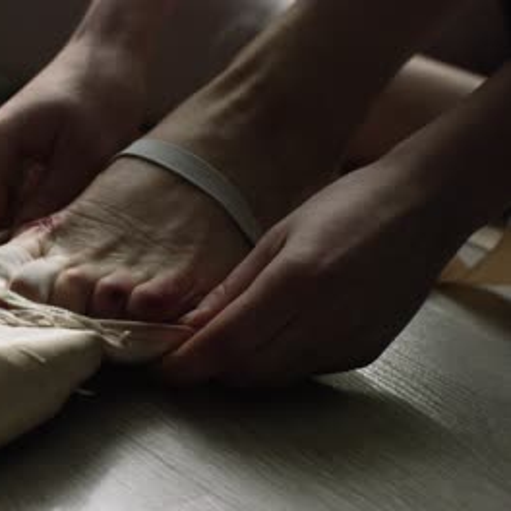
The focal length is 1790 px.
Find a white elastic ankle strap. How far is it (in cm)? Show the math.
Location: (198, 179)
Endpoints: (138, 140), (262, 233)
Span in pixels = √((262 - 138)² + (233 - 140)²) = 155 px
True span ≈ 6.8 cm
Depth = focal length · true span / span in pixels = 1790 · 6.8 / 155 = 78.5 cm
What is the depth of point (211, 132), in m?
0.802
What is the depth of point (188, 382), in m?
0.741
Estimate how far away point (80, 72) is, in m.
0.844
